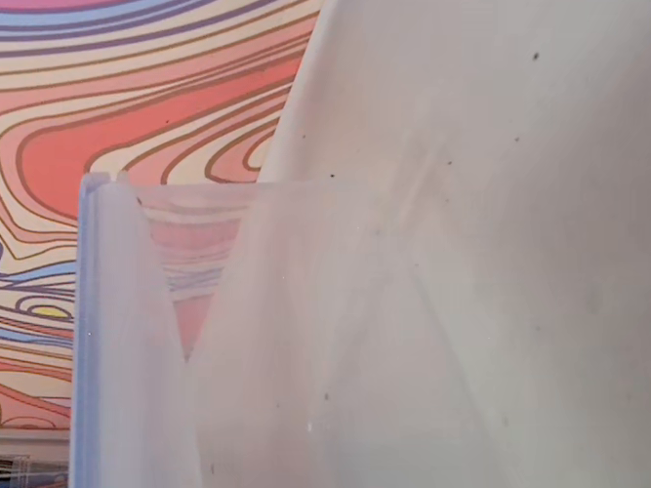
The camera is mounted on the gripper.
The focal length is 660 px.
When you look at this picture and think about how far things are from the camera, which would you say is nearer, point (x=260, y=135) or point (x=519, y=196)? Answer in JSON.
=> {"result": "point (x=519, y=196)"}
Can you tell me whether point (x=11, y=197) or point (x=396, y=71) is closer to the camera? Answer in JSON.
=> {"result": "point (x=396, y=71)"}
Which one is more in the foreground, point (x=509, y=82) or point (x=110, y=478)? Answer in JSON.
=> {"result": "point (x=110, y=478)"}
